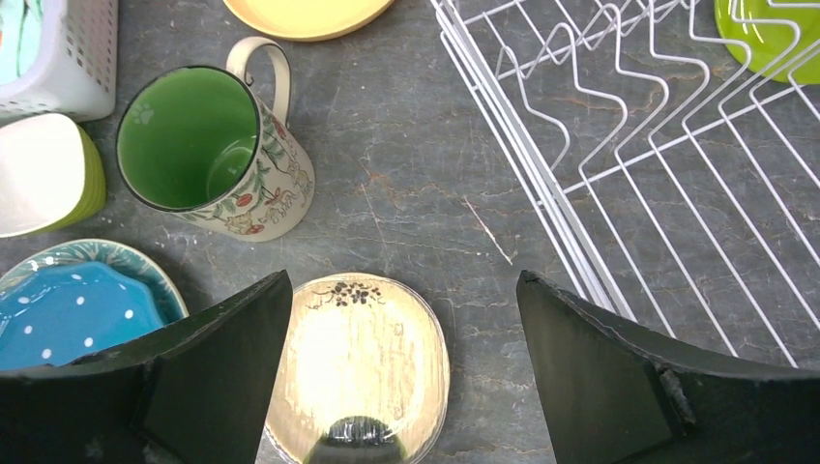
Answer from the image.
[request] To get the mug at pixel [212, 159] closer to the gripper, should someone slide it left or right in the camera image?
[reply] Right.
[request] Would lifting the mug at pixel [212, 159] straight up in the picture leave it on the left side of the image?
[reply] Yes.
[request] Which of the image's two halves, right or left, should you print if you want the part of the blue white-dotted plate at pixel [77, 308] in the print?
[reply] Left.
